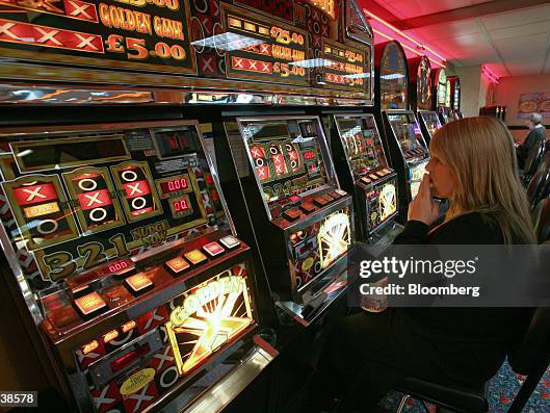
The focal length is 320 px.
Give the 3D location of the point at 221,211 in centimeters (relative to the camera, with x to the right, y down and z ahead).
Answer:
(-22, 2, 134)

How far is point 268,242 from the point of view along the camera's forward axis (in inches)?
60.6

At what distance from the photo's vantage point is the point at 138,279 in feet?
3.25

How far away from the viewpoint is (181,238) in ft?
4.02

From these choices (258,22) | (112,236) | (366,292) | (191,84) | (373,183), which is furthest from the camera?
(373,183)

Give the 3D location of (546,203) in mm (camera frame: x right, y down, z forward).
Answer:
(1490, -17, 1705)

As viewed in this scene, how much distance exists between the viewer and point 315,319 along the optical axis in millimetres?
1549

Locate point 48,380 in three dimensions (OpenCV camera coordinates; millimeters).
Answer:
(-801, 616, 1185)

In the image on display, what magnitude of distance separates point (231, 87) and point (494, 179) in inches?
46.0

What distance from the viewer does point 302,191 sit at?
1845mm

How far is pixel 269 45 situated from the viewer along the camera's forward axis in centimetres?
169

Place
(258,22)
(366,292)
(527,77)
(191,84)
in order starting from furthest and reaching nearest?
(527,77)
(366,292)
(258,22)
(191,84)

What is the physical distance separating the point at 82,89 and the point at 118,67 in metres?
0.15

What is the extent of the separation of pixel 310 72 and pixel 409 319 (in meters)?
1.51

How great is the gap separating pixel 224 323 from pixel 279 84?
4.09ft

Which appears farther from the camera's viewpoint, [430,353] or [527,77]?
[527,77]

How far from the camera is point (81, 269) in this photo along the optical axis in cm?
98

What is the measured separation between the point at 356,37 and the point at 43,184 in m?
2.38

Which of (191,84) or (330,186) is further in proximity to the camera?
(330,186)

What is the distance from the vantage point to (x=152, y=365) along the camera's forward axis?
96 centimetres

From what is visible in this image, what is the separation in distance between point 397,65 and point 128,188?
313 cm

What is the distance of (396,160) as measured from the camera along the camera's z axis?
306 cm

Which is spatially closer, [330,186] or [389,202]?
[330,186]
